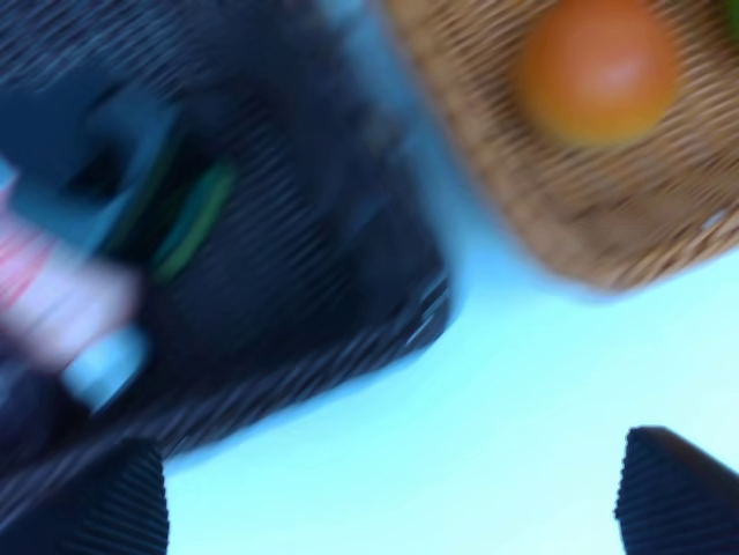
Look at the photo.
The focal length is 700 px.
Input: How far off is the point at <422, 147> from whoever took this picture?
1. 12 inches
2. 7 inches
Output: 1
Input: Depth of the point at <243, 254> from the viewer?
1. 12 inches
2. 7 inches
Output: 1
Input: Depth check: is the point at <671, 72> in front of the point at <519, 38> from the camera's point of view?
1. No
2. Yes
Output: 2
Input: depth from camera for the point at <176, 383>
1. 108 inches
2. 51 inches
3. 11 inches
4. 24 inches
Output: 3
